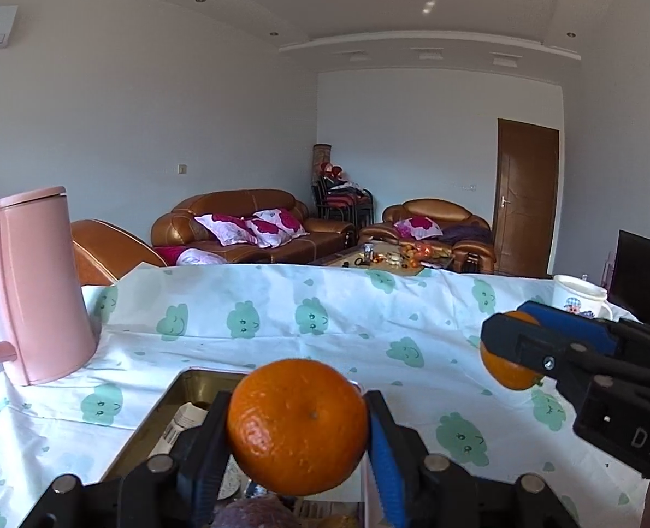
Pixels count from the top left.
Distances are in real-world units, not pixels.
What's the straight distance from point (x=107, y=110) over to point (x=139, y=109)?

0.31 m

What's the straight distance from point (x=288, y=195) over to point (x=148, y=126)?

1.89 m

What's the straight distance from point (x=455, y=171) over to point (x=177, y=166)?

3.38 m

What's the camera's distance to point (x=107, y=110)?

1.99 m

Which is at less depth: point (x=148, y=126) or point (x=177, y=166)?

point (x=148, y=126)

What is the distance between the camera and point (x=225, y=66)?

3.02 m

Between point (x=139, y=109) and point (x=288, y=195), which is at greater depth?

point (x=288, y=195)

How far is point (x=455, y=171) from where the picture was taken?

4.15 m

